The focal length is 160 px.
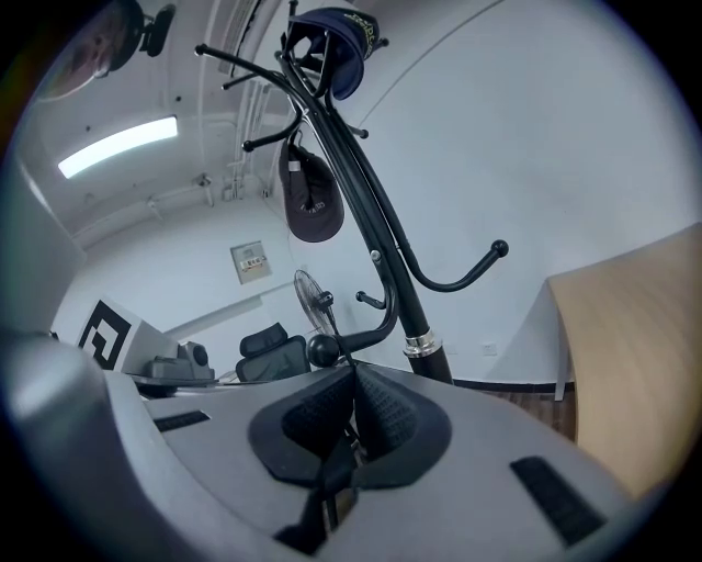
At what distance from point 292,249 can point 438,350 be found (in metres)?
2.697

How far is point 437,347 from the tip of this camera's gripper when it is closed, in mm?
142

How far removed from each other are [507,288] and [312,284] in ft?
5.743

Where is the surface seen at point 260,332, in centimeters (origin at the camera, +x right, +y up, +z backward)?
(-71.2, -37.2, -114.7)

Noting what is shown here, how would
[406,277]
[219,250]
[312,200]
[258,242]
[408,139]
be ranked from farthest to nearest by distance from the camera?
1. [258,242]
2. [219,250]
3. [408,139]
4. [312,200]
5. [406,277]

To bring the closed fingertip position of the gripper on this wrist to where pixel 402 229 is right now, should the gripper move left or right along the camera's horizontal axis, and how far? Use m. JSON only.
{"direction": "right", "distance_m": 0.065}

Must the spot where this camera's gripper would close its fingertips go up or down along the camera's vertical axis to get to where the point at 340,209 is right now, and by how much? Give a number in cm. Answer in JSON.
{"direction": "up", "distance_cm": 22.3}

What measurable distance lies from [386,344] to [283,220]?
2.445 meters

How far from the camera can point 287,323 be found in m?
2.338

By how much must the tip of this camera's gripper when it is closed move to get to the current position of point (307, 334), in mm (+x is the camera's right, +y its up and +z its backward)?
(-703, -731, -2346)

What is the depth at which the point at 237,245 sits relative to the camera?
210.4 centimetres

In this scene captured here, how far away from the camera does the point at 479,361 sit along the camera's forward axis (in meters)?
0.930

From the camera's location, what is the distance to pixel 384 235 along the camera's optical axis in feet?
0.601

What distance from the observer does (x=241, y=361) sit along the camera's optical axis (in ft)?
3.280

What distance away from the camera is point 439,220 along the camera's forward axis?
87.4 cm

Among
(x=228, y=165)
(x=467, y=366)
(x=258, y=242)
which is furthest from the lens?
(x=258, y=242)

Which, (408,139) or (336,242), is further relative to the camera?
(336,242)

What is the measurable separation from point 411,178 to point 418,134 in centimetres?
27.2

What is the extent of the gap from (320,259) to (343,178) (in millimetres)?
1916

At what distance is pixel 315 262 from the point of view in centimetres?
219.6

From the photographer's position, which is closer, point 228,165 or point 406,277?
point 406,277

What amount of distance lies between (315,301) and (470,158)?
1.737 metres

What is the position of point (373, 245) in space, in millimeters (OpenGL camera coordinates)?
(22, 43, -185)

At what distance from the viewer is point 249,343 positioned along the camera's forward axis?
3.441ft

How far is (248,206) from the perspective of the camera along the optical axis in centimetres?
226.1

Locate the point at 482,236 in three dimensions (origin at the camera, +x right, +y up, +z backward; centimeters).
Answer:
(67.3, 24.6, -73.0)

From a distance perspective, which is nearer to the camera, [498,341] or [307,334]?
[498,341]
